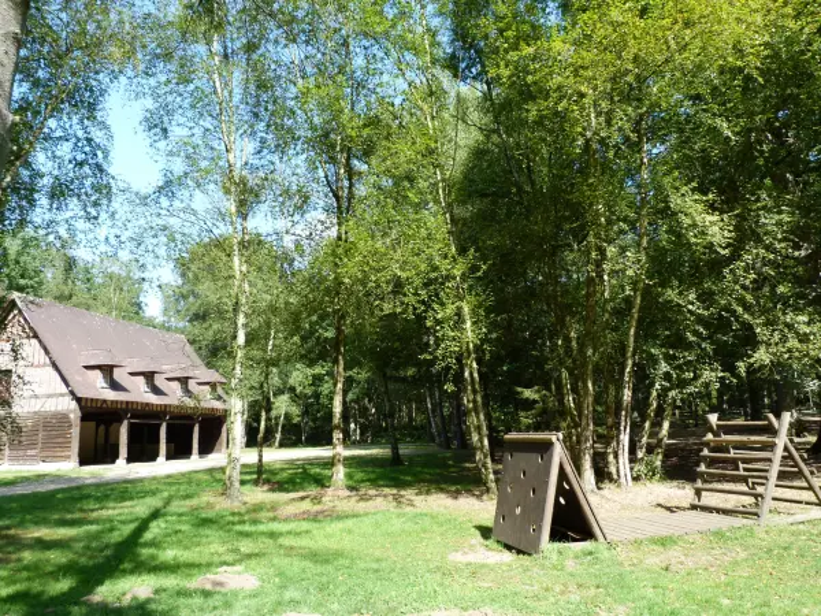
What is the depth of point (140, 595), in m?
6.19
